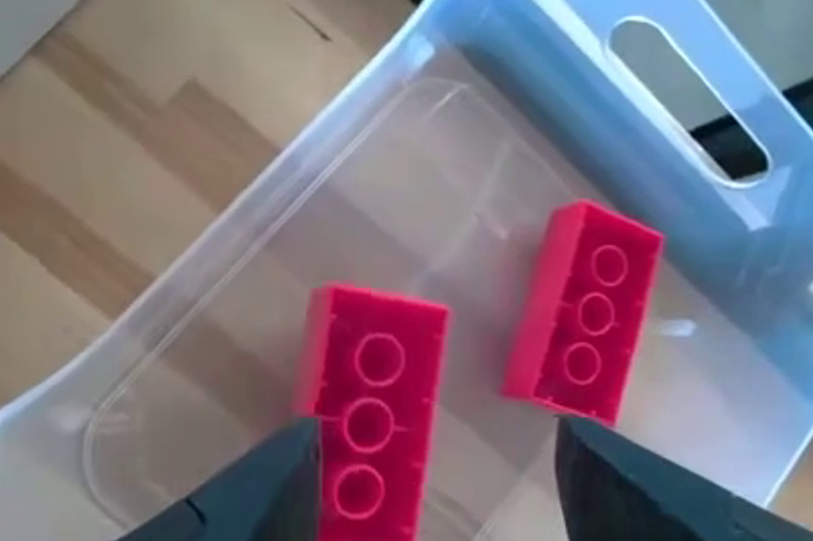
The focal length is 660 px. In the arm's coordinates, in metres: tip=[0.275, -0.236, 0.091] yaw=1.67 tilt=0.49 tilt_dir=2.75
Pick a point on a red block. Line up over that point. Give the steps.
Red block: at (374, 345)
Spot straight below the gripper: (372, 420)
Offset right in the image ≈ 0.000 m
Offset up in the image ≈ 0.018 m
Image right, in the arm's axes = (cos(yaw), sin(yaw)) = (cos(1.67), sin(1.67)) = (-0.099, 0.995)
Image up, in the arm's axes = (-sin(yaw), cos(yaw)) = (-0.995, -0.099)
Move = offset right * image right + offset up * image up = 0.000 * (-0.099, 0.995) + 0.018 * (-0.995, -0.099) = (-0.018, -0.002) m
Target = tip + move = (0.275, -0.236) + (-0.018, -0.002) = (0.257, -0.238) m
Distance to move = sqrt((-0.018)^2 + (-0.002)^2) = 0.018 m
Lined up before the move (within 0.02 m)? 0.018 < 0.02, so yes
